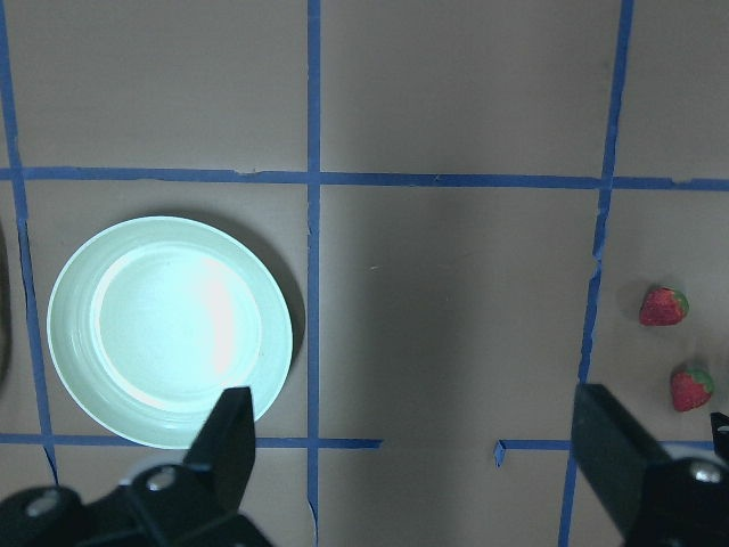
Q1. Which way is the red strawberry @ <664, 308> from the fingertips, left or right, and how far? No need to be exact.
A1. right: 9in

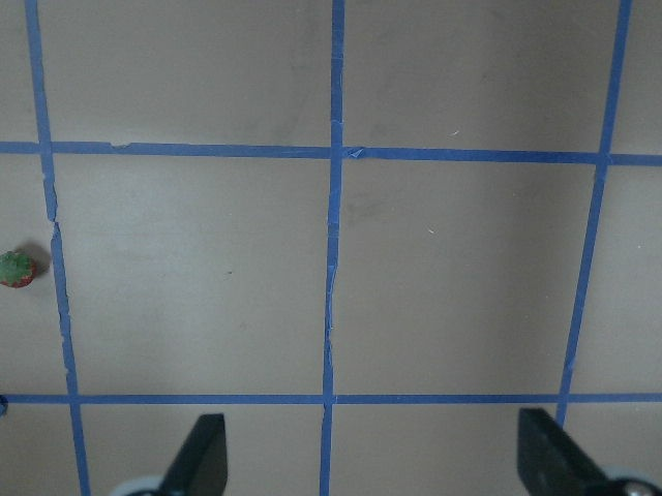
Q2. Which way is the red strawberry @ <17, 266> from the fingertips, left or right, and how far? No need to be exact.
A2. left: 11in

